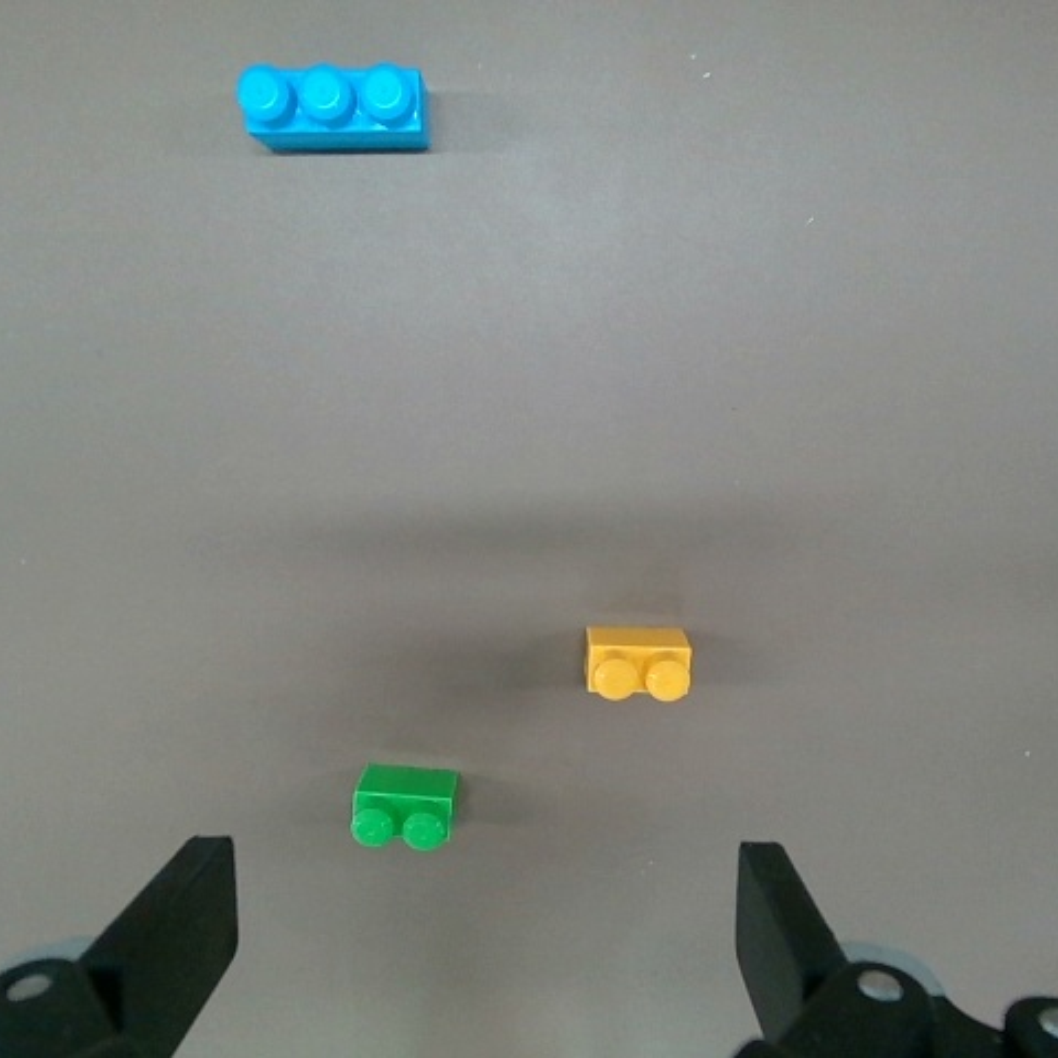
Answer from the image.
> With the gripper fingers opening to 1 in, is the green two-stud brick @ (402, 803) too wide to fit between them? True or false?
true
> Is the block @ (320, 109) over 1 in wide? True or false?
true
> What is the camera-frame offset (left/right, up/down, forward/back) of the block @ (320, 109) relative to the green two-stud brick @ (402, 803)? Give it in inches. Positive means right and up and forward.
(-1.1, 15.6, -3.8)
